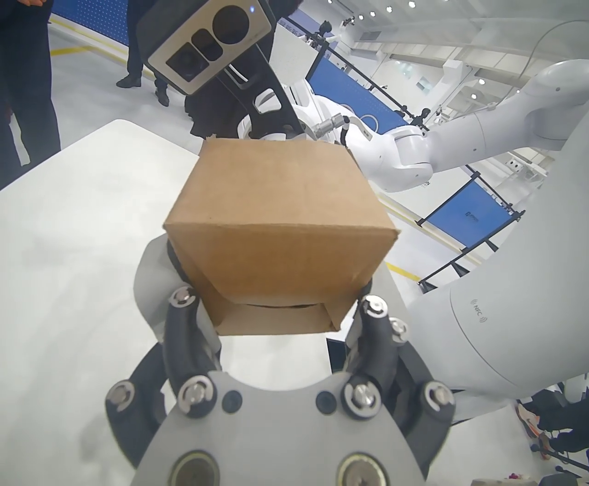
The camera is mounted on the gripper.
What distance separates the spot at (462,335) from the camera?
347 millimeters
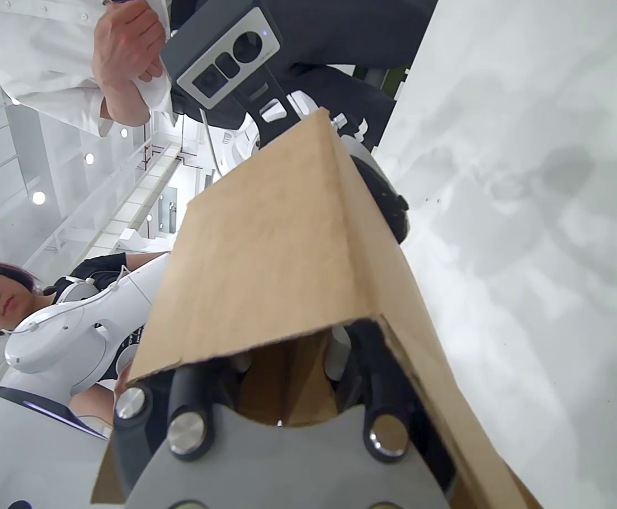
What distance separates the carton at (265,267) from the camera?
78 millimeters
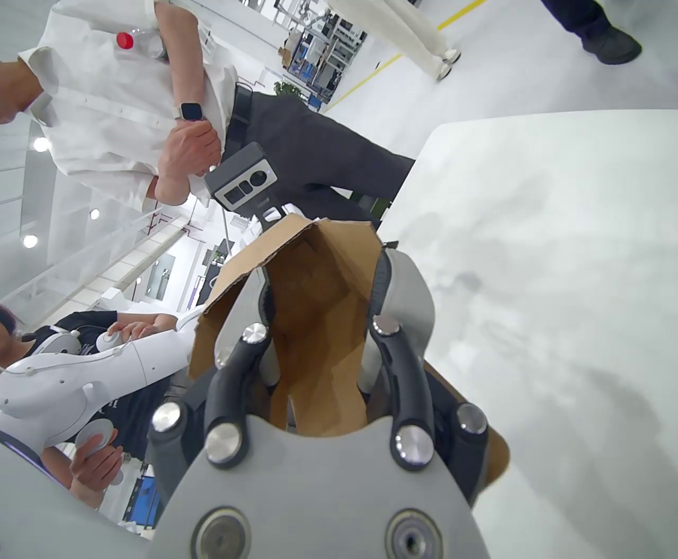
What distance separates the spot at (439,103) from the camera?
1635 millimeters
